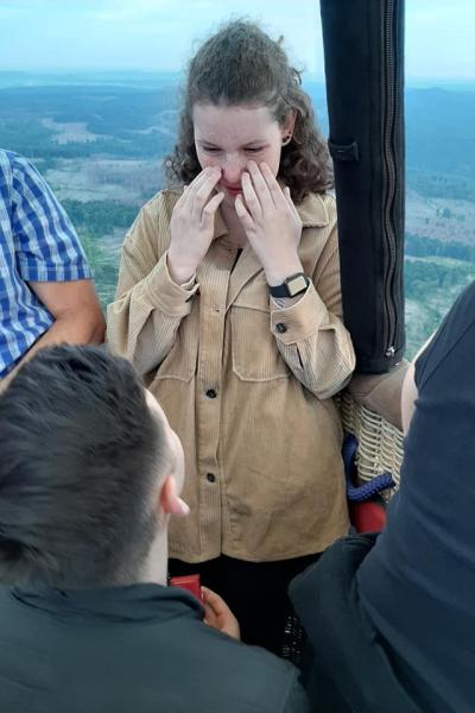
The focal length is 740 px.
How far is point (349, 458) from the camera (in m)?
1.576
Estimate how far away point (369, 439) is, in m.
1.541
